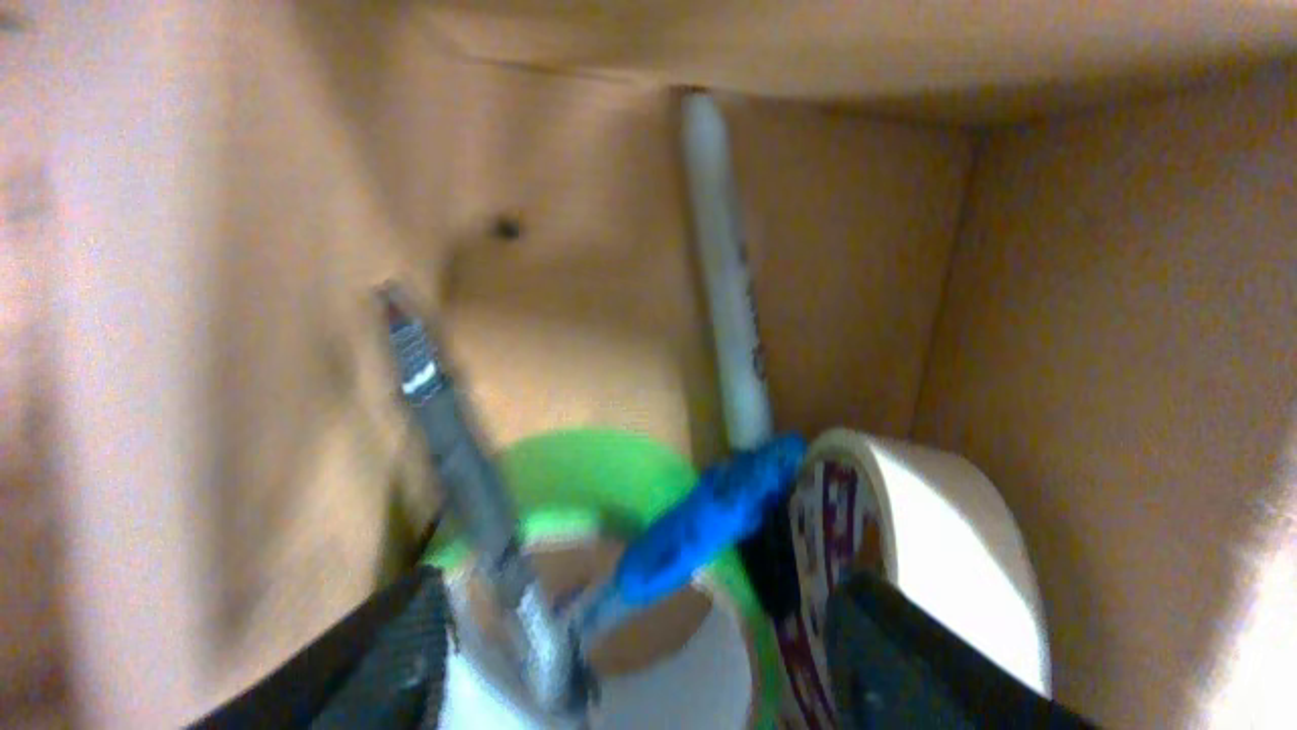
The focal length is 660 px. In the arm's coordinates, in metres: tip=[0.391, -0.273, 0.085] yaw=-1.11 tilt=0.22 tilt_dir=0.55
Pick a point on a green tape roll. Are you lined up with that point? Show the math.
Green tape roll: at (596, 479)
Spot straight below the gripper: (653, 416)
Error right in the picture ≈ -0.013 m
Error up in the picture ≈ -0.006 m
Picture right, in the arm's axes = (cos(yaw), sin(yaw)) = (cos(-1.11), sin(-1.11)) = (0.445, -0.896)
Picture up, in the arm's axes = (-sin(yaw), cos(yaw)) = (0.896, 0.445)
Move = error right * picture right + error up * picture up = -0.013 * (0.445, -0.896) + (-0.006) * (0.896, 0.445) = (-0.011, 0.009) m
New position = tip + move = (0.391, -0.273) + (-0.011, 0.009) = (0.380, -0.264) m
Length of the move = sqrt((-0.011)^2 + 0.009^2) = 0.014 m
Lined up (within 0.02 m)? 0.014 < 0.02, so yes
